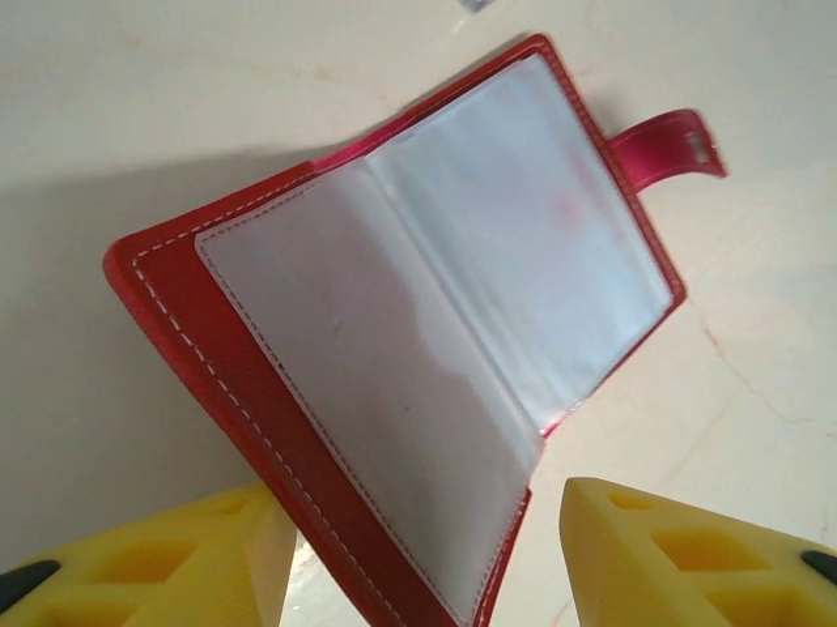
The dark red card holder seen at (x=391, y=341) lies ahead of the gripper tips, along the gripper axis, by 3.3 centimetres.
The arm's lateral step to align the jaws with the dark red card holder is 0.8 centimetres left.
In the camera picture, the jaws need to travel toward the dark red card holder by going up.
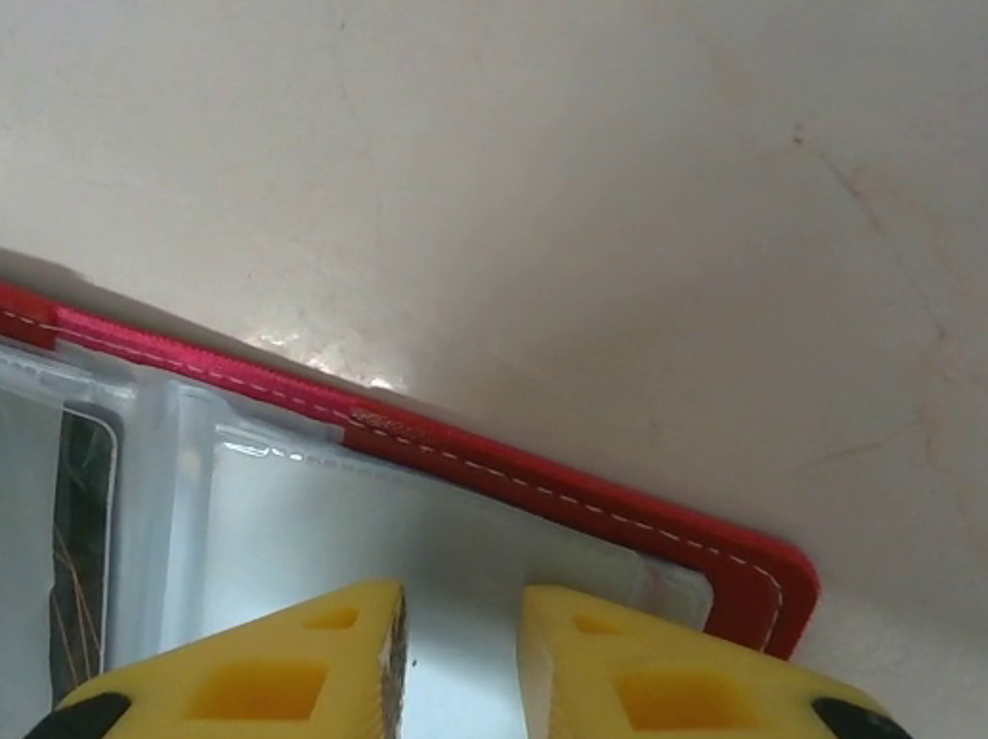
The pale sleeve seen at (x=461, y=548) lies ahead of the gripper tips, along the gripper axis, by 0.5 centimetres.
